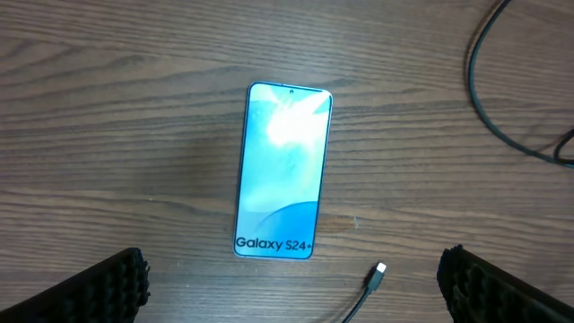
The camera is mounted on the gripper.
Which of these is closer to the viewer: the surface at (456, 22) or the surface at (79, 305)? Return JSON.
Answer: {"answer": "surface at (79, 305)"}
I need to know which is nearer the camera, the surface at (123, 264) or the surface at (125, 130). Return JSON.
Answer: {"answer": "surface at (123, 264)"}
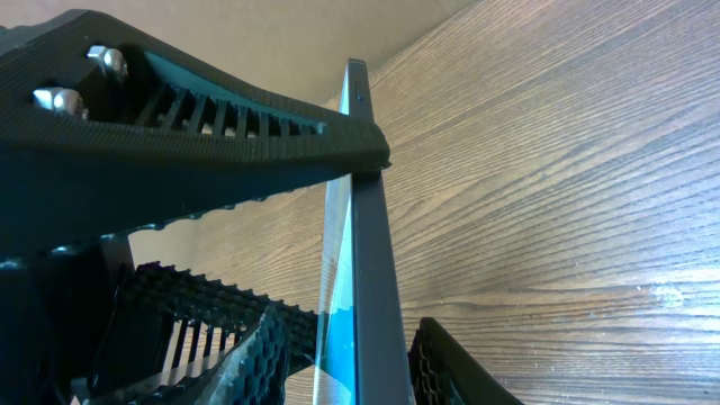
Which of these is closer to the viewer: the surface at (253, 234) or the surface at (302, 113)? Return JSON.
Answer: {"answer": "surface at (302, 113)"}
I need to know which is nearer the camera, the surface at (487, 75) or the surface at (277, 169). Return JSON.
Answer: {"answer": "surface at (277, 169)"}
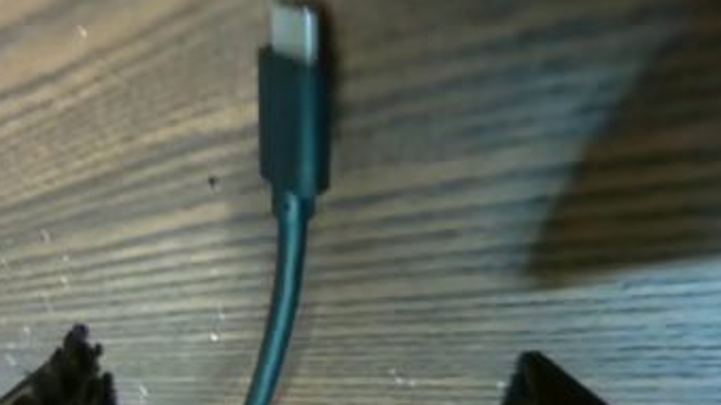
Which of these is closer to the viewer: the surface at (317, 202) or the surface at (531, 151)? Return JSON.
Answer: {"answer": "surface at (531, 151)"}
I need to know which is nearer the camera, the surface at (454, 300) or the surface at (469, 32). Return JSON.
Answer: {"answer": "surface at (469, 32)"}
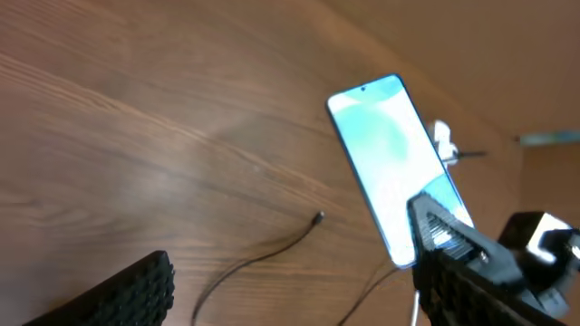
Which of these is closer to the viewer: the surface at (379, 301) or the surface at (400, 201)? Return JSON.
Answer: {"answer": "surface at (400, 201)"}
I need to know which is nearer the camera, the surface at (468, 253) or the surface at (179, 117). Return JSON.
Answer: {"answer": "surface at (468, 253)"}
